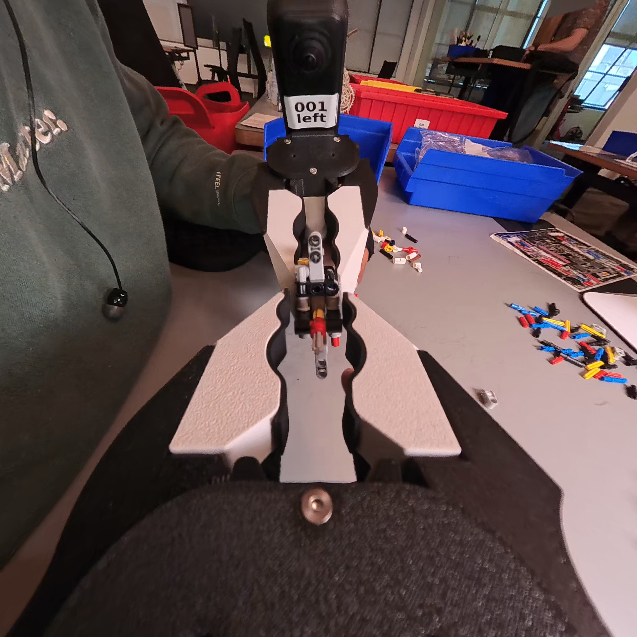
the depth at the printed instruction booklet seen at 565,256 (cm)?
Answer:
45.8
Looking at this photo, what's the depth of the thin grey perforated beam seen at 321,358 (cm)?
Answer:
14.0
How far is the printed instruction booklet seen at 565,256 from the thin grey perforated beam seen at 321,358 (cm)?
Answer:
54.3
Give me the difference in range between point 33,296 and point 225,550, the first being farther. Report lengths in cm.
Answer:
10.0
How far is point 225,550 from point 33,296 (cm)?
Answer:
17.9
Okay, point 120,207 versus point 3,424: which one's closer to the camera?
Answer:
point 3,424
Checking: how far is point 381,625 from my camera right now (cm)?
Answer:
3.7
